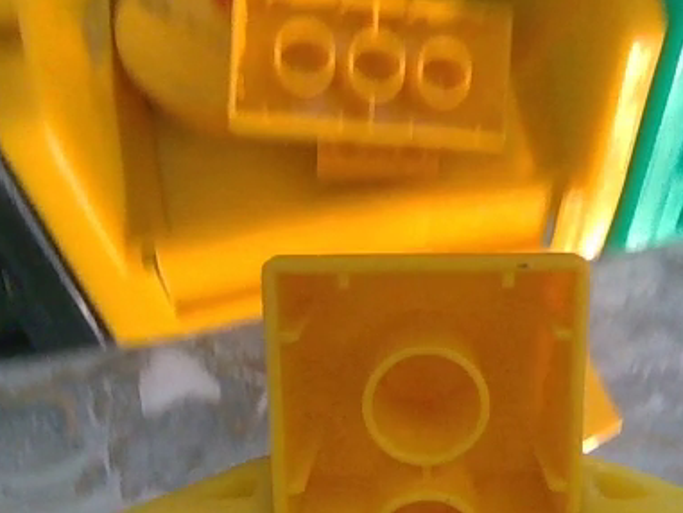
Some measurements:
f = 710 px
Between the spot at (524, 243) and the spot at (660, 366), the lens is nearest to the spot at (524, 243).
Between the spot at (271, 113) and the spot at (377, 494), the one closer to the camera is the spot at (377, 494).
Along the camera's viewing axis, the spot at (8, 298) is 6.1 in out.
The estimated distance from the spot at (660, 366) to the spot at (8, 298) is 6.9 in.
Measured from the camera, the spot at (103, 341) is 6.5 in away.
